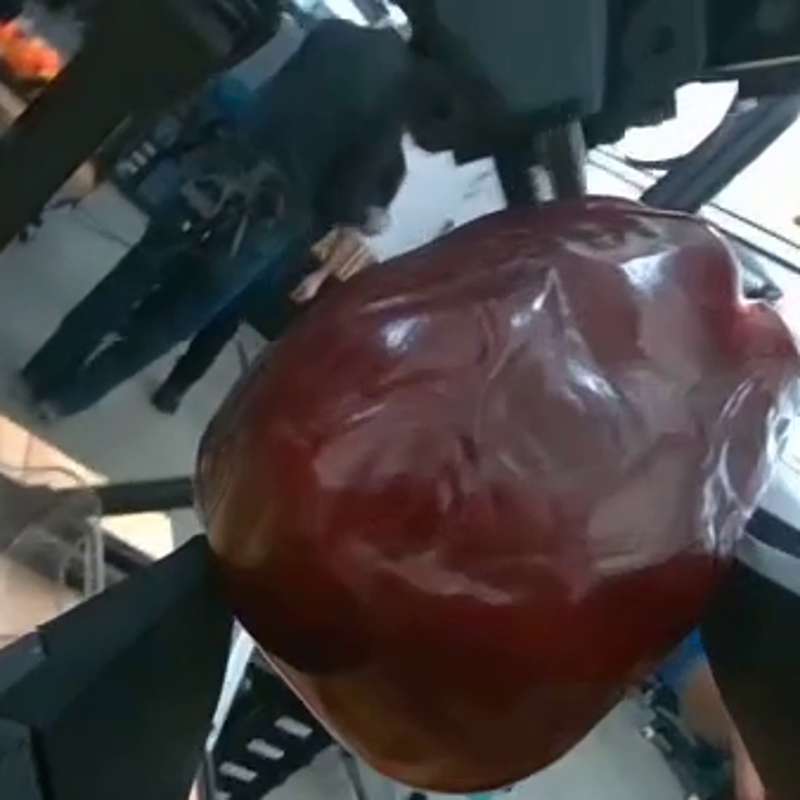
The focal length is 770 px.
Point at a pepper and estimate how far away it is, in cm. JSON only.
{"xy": [505, 484], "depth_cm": 8.3}
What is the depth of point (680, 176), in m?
0.625
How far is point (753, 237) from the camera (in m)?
3.435
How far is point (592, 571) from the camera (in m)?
0.083
